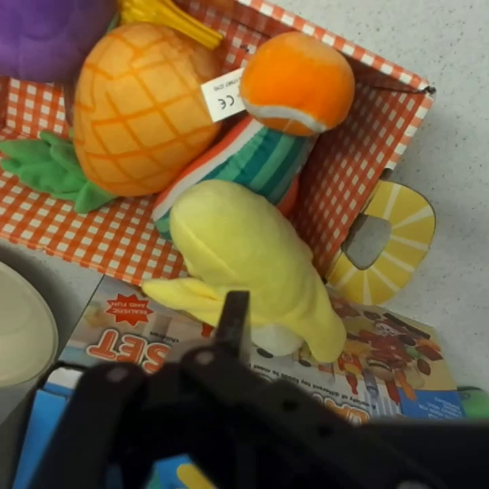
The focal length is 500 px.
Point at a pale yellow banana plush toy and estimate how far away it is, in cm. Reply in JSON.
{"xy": [244, 250], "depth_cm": 23.9}
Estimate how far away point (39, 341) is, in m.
0.436
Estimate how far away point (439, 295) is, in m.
0.429
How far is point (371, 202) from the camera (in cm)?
27.6
